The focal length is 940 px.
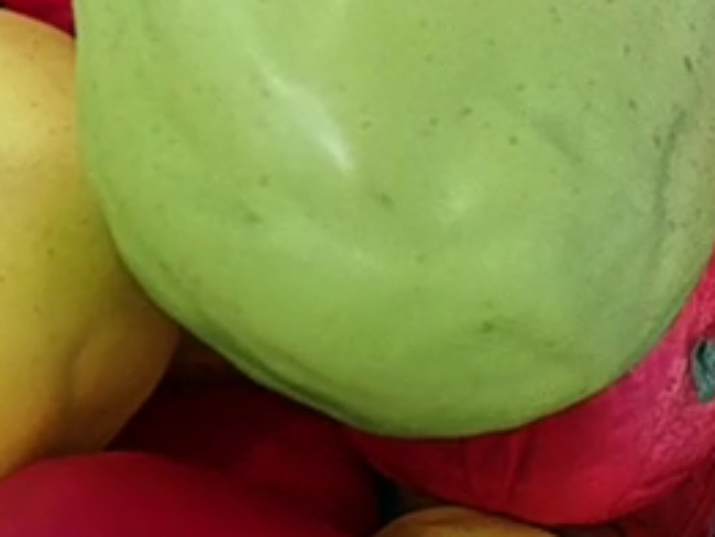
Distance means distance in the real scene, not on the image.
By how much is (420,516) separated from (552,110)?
8.4cm

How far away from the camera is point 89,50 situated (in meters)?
0.079

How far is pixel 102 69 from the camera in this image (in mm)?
77

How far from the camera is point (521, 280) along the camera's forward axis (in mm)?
71

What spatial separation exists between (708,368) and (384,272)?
71 millimetres

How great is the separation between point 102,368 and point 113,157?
0.035m

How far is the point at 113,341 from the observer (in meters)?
0.108

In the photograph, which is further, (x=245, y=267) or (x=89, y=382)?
(x=89, y=382)

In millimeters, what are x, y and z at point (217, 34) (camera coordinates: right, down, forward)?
(-10, -17, 67)

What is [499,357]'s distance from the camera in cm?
7.5

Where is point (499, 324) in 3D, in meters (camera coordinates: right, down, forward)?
(0.011, 0.004, 0.073)

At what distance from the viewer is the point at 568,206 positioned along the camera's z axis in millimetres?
70

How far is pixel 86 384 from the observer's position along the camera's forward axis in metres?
0.106

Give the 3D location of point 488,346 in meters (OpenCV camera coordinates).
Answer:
(0.010, 0.006, 0.074)

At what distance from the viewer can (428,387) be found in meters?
0.078

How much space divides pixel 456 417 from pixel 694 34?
0.039m

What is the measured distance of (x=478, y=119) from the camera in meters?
0.068

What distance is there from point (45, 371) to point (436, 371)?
0.048 meters

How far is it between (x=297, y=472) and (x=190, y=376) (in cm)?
2.3

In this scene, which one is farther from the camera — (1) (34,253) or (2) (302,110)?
(1) (34,253)

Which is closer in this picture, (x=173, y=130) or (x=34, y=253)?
(x=173, y=130)
